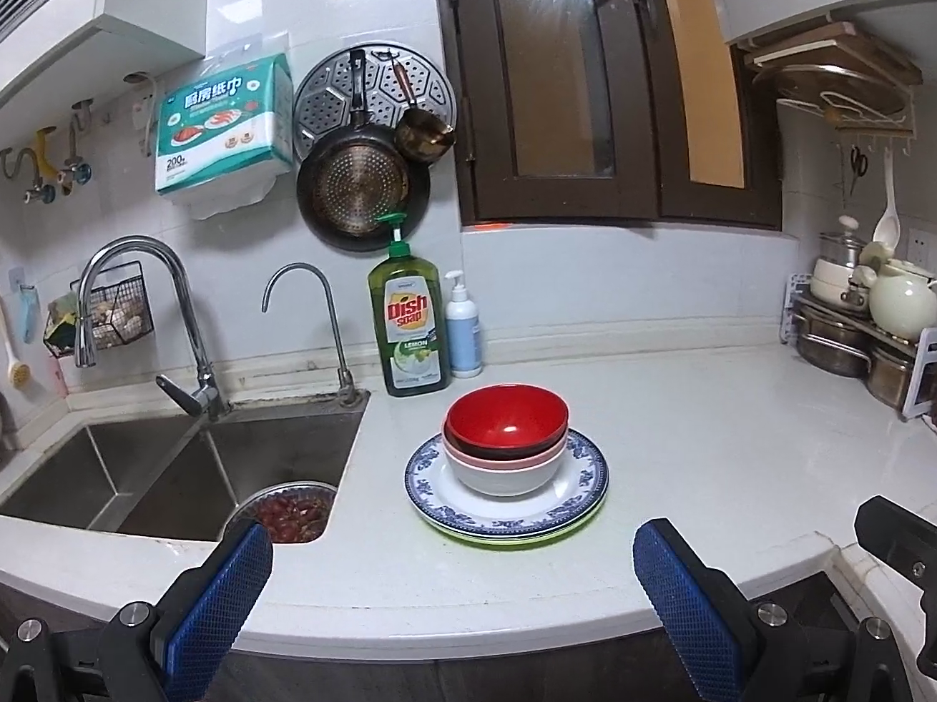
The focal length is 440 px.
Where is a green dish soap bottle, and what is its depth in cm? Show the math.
Pixel: (404, 283)
Endpoints: (393, 213), (420, 394)
Size in the image = sqrt((420 - 393)**2 + (394 - 213)**2) = 183 px
Physical size ~ 29.1 cm
Distance from the camera = focal length * physical size / size in the image = 440 * 29.1 / 183 = 70.0 cm
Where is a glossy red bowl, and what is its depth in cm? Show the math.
Pixel: (495, 422)
Endpoints: (444, 422), (567, 422)
Size in the image = 567 - 444 = 123 px
Physical size ~ 12.2 cm
Distance from the camera = focal length * physical size / size in the image = 440 * 12.2 / 123 = 43.6 cm
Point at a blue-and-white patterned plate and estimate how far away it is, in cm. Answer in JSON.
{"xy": [451, 505], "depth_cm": 42.9}
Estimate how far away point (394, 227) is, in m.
0.64
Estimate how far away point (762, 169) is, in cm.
70.6
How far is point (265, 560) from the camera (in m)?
0.10
